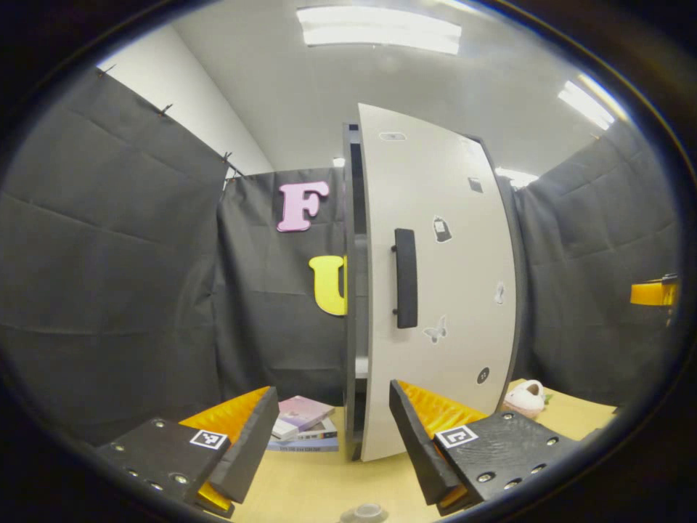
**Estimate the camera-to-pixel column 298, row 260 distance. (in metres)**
1.097 metres.

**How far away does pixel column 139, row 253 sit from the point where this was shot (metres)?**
0.581 metres.

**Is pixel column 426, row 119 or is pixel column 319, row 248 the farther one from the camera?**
Pixel column 426, row 119.

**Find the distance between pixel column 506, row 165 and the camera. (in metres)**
2.136 metres.

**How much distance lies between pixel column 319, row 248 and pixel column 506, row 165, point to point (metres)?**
2.665 metres.

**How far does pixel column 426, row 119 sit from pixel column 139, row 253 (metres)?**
2.674 metres.

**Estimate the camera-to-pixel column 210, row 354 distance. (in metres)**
0.869 metres.

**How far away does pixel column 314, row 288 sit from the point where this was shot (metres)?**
1.043 metres.

